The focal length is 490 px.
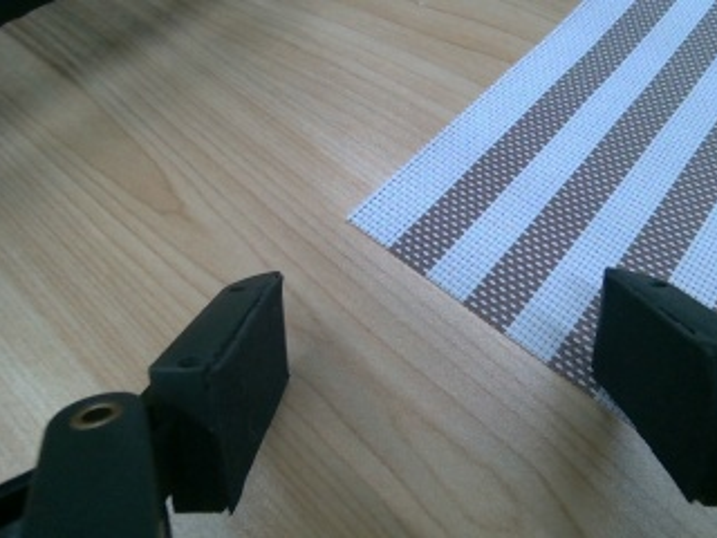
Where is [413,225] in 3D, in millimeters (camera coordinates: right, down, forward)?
(14, -11, 123)

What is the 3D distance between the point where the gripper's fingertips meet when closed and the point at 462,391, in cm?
2.2

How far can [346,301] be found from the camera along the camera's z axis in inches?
4.46

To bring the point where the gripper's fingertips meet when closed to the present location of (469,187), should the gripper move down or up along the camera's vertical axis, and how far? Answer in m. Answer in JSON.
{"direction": "up", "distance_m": 0.028}

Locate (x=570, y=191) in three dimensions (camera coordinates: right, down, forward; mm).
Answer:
(56, -20, 125)

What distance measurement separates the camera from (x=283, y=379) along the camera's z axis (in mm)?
103

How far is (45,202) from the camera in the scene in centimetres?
13.4

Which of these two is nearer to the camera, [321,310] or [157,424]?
[157,424]

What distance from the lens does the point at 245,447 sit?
0.072 meters

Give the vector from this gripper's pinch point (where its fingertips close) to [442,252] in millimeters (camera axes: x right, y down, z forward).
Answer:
(2, -11, 7)

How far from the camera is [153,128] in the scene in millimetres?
145

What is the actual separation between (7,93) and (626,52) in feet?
0.636

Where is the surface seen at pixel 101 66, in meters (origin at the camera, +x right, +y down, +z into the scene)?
(-0.081, -0.064, 0.161)

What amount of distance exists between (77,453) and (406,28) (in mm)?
156

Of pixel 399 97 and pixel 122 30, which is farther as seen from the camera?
pixel 122 30

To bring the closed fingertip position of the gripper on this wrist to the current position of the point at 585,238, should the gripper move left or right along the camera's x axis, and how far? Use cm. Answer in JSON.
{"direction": "right", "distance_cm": 3.8}

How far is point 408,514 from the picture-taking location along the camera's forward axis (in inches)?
3.55

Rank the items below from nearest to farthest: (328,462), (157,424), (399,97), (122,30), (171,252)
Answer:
(157,424)
(328,462)
(171,252)
(399,97)
(122,30)

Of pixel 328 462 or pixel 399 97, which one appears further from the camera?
pixel 399 97

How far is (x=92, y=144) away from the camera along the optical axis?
0.144 meters

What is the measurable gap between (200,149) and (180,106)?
2.0cm

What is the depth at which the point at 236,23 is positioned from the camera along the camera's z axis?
0.169 m

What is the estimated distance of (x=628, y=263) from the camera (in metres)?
0.113

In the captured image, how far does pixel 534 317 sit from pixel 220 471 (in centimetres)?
7.4

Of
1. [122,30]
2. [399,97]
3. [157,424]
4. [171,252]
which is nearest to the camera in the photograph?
[157,424]

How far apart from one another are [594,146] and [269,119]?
0.307ft

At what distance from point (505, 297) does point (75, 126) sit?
130mm
